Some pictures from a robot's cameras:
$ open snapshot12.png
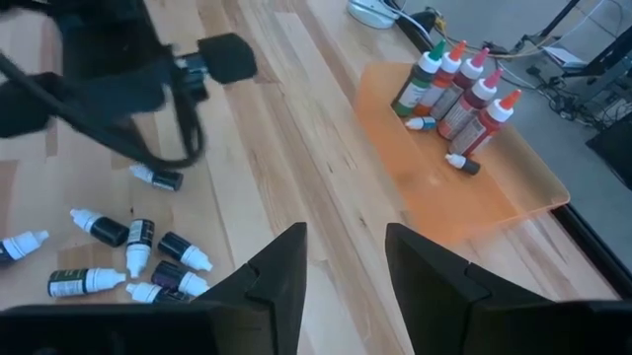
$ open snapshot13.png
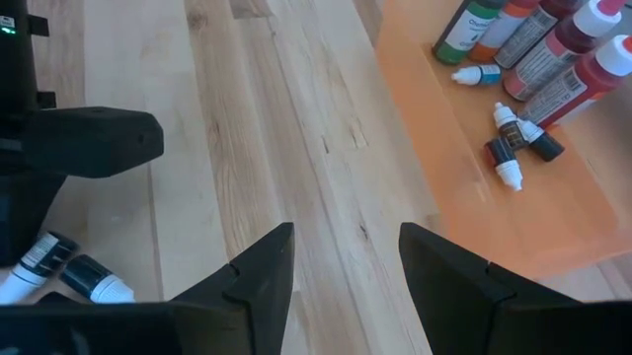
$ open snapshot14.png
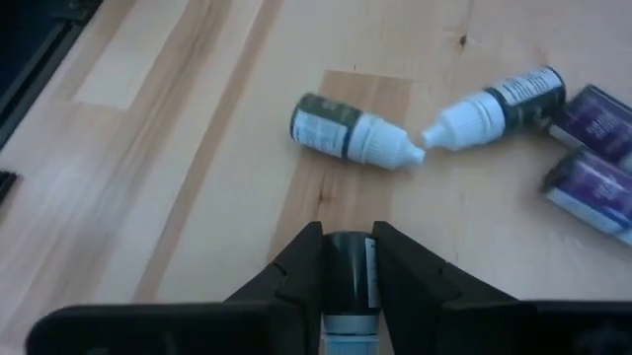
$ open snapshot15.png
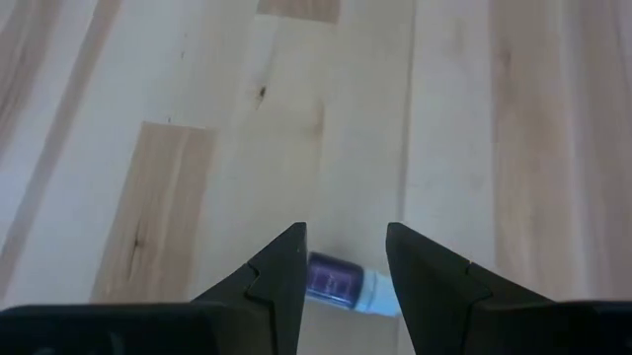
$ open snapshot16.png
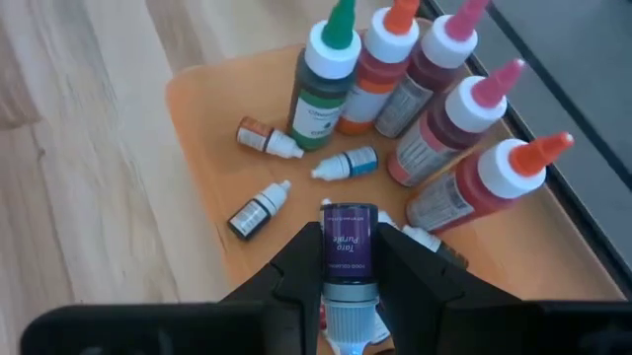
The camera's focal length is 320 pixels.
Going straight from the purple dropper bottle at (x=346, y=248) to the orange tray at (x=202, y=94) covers 0.4 feet.
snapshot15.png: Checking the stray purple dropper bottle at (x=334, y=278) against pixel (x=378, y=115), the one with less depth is the stray purple dropper bottle at (x=334, y=278).
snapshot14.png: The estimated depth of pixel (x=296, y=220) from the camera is 0.4 feet.
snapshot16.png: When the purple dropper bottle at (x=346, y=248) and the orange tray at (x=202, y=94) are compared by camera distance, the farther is the orange tray.
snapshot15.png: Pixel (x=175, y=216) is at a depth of 0.5 feet.
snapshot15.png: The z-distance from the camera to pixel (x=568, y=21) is 0.6 feet.
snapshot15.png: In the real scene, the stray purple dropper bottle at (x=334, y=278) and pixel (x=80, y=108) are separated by 0.5 feet, point to point.
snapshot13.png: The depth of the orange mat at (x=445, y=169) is 0.8 feet.
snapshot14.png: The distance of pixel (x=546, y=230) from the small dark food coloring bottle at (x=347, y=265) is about 0.2 feet.
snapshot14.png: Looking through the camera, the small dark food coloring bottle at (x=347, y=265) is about 0.3 feet away.
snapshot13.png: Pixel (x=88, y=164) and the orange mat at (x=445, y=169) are 0.7 feet apart.
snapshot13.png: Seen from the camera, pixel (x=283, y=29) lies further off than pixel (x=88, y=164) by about 0.5 feet.
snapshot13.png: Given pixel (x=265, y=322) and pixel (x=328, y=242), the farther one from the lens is pixel (x=328, y=242).
